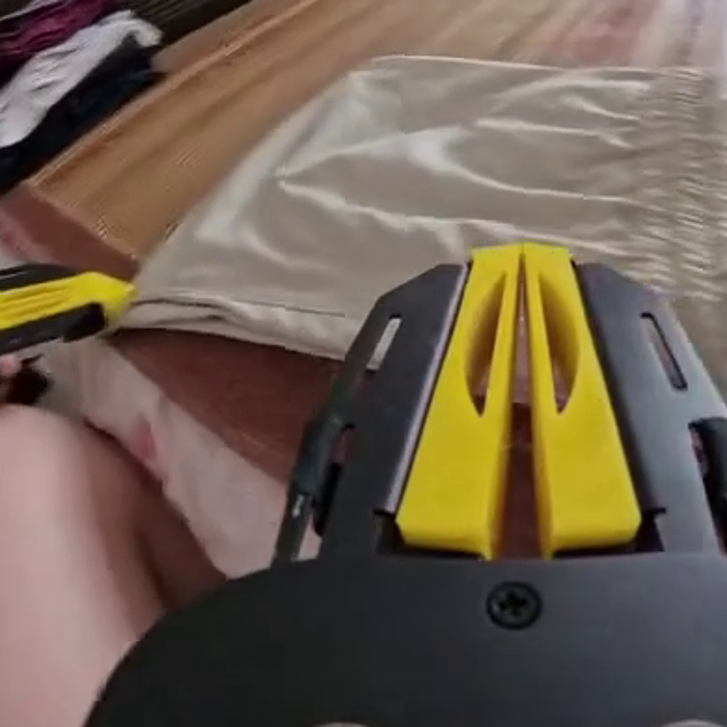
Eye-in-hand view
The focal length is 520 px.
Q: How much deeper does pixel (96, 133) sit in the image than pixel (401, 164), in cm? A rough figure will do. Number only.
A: 67
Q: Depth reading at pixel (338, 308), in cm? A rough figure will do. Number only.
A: 52
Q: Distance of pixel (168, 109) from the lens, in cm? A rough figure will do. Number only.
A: 123
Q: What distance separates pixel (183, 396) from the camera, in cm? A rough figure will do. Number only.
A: 60
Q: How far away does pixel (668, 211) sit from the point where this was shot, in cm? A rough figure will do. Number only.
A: 42
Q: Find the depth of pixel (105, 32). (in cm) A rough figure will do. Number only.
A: 124
